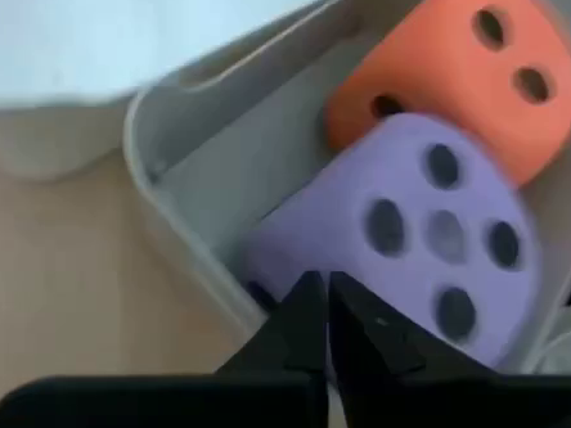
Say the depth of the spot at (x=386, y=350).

2.6 in

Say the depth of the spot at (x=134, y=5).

7.5 in

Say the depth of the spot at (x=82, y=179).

6.6 in

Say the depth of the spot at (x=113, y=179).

6.8 in

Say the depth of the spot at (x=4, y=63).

6.4 in

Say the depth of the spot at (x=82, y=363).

6.0 in

